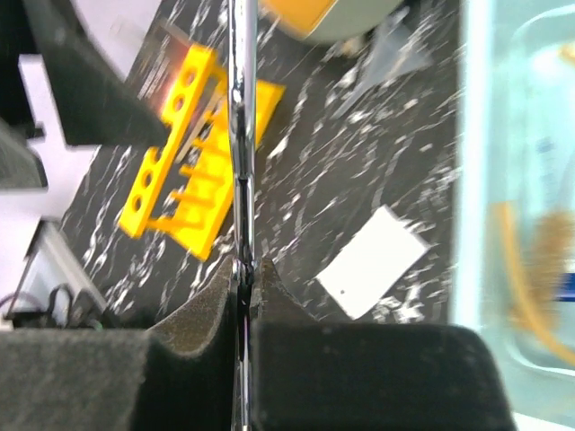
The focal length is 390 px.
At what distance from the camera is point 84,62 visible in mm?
194

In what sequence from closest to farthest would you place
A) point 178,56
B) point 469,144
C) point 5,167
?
point 5,167
point 469,144
point 178,56

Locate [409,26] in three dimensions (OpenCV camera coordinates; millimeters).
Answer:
(123, -191, 400)

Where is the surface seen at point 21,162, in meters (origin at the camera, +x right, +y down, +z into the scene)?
(-0.097, -0.019, 0.136)

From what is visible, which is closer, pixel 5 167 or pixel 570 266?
pixel 5 167

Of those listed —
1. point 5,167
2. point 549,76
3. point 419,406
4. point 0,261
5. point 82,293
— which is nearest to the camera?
point 419,406

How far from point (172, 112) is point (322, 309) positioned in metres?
0.275

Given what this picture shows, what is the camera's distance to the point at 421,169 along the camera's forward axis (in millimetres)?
370

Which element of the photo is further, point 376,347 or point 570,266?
point 570,266

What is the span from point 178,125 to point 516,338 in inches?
14.68

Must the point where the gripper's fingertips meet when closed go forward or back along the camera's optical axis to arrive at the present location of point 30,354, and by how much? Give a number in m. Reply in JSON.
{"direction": "back", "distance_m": 0.118}

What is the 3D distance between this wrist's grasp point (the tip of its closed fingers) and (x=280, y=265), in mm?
292

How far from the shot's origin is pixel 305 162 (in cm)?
44.2

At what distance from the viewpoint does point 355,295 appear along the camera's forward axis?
0.382 m

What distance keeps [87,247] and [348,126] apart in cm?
50.4

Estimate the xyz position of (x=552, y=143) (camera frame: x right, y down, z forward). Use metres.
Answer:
(0.206, -0.056, 0.311)

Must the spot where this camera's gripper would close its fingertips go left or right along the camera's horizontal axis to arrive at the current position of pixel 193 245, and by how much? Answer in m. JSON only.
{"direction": "left", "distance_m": 0.107}

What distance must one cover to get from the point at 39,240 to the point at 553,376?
33.40 inches

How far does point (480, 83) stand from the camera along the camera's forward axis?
0.704ft

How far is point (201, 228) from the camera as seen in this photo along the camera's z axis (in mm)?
492

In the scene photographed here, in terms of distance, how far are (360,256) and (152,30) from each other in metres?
0.529

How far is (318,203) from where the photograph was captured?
1.393 feet

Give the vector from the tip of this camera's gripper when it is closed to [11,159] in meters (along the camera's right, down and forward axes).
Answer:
(-0.086, -0.040, -0.012)

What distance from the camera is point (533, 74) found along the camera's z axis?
321mm

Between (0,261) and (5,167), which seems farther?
(0,261)

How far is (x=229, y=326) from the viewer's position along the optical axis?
81mm

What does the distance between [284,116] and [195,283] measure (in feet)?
0.793
